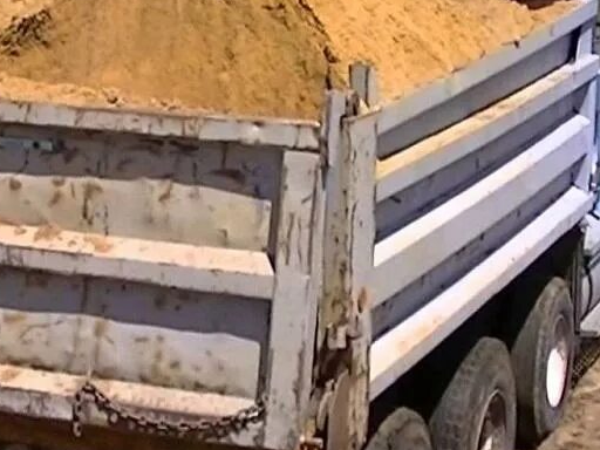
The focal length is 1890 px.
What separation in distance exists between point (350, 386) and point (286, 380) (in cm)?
29

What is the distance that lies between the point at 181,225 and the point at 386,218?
766mm

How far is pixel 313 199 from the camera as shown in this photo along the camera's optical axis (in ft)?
18.4

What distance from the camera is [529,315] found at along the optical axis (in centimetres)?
894

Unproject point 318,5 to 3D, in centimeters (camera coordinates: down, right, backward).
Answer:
(-80, 6, -696)

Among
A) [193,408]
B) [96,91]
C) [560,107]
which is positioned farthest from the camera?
[560,107]

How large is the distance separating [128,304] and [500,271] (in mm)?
2373

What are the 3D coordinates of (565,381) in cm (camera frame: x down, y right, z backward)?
(79, 132, -964)

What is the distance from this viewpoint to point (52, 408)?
230 inches

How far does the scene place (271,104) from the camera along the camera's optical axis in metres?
6.77

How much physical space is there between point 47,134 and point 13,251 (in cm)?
38

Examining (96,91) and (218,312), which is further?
(96,91)

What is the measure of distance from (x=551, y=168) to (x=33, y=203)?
342cm

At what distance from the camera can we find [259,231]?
5.70 m

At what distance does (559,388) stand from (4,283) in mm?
4259

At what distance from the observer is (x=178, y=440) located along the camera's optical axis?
575 centimetres

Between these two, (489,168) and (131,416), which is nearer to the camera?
(131,416)

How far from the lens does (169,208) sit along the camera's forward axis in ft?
19.1

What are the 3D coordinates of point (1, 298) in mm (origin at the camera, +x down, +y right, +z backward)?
(234, -949, -5961)

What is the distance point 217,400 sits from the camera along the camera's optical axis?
5727 millimetres

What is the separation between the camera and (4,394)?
589cm

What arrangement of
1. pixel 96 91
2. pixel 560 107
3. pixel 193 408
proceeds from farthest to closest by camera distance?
1. pixel 560 107
2. pixel 96 91
3. pixel 193 408

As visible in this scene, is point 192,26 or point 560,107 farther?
point 560,107
